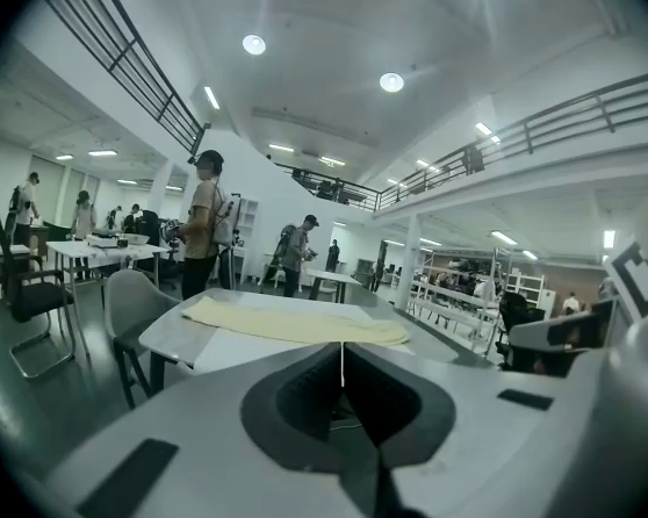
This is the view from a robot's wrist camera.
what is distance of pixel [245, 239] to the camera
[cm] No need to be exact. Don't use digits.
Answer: four hundred twenty-five centimetres
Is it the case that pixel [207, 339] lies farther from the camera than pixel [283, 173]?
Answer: no
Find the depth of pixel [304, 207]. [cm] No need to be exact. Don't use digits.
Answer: four hundred fifty-nine centimetres
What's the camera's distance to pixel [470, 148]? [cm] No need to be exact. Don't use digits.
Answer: two hundred fifty-seven centimetres
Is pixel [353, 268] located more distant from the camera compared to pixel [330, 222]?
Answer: yes
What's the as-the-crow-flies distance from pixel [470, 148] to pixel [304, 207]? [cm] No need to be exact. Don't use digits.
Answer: four hundred twenty-two centimetres
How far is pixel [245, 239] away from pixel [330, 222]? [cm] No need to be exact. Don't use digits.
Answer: two hundred twenty-eight centimetres
